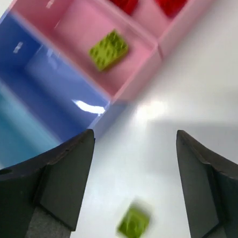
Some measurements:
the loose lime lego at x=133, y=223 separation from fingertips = 17.2 centimeters.
